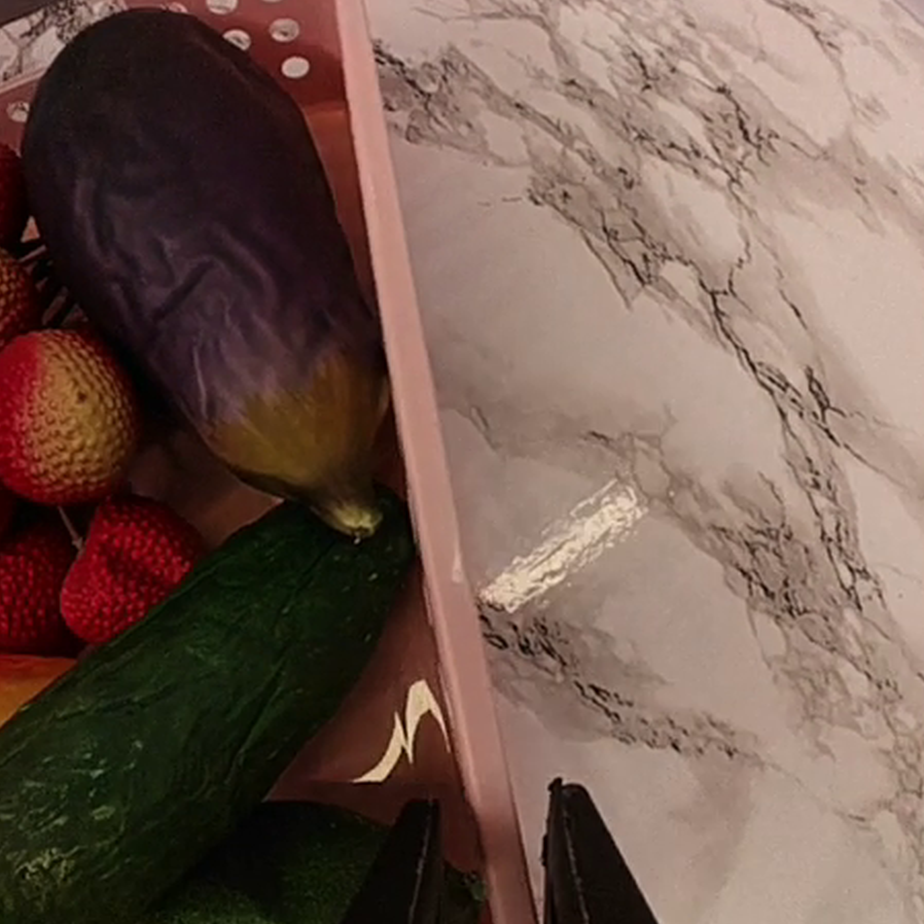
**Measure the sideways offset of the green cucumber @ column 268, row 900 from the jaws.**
Left 37 millimeters.

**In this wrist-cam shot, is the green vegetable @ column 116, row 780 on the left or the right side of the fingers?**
Left.

